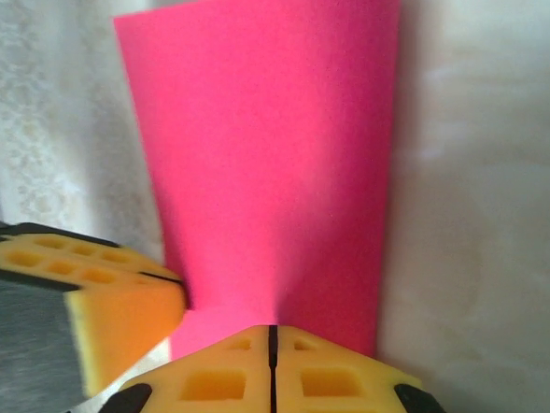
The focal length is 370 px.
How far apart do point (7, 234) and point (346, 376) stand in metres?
0.13

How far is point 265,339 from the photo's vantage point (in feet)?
0.27

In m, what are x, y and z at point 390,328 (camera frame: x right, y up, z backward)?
(0.023, -0.025, -0.074)

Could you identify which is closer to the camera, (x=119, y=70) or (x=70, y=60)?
(x=119, y=70)

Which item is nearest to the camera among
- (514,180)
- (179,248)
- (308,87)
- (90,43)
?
(514,180)

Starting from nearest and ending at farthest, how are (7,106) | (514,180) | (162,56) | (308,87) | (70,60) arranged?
1. (514,180)
2. (308,87)
3. (162,56)
4. (70,60)
5. (7,106)

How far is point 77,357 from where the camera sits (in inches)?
4.22

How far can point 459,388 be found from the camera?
66 millimetres

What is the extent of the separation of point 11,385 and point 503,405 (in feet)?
0.41

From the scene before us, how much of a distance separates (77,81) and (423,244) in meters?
0.18

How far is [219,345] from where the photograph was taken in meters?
0.08

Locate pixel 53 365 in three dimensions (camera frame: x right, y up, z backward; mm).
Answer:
(-65, -47, -106)

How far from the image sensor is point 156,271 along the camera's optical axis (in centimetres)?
13.6

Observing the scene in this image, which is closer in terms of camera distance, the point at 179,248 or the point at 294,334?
the point at 294,334

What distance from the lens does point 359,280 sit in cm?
7.8

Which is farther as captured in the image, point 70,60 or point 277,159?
point 70,60

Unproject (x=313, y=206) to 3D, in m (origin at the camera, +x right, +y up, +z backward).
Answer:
(0.008, 0.000, -0.081)

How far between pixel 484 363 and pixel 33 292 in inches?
4.32

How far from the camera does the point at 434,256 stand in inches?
2.53

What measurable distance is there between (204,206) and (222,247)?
0.01m

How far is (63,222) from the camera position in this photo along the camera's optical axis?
26.4 centimetres

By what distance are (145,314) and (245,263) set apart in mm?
42

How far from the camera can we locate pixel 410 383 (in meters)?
0.06
